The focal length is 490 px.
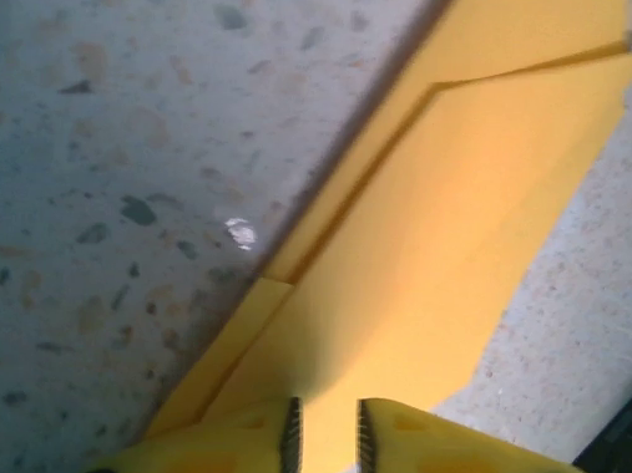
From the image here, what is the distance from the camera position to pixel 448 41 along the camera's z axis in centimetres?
8.4

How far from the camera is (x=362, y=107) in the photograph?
0.08 metres

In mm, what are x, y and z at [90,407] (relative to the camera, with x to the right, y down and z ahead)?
(-32, 24, 68)

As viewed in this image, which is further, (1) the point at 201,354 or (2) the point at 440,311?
(2) the point at 440,311

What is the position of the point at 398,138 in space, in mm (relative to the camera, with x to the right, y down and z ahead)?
(14, -17, 85)

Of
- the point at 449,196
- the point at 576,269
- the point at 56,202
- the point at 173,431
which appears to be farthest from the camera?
the point at 576,269

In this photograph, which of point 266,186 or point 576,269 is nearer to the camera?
point 266,186

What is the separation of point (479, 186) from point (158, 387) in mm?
78

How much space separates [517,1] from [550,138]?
4.3 centimetres

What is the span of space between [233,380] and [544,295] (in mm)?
126

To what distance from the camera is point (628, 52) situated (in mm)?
135

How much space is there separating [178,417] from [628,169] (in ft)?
0.57

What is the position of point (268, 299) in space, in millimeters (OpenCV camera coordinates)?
(-8, 10, 80)

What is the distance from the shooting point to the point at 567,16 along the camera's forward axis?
0.346 ft

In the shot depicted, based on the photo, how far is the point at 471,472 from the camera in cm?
6.6

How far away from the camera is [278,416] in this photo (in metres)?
0.08

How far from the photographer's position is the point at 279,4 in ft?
0.20

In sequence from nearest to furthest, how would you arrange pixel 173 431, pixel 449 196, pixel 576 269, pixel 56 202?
pixel 56 202 → pixel 173 431 → pixel 449 196 → pixel 576 269

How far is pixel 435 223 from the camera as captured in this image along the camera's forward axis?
10.3cm

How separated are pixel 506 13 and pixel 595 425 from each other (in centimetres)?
34.1

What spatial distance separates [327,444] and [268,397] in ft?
0.10

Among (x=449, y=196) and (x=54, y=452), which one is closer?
(x=54, y=452)

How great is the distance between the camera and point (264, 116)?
0.222 ft
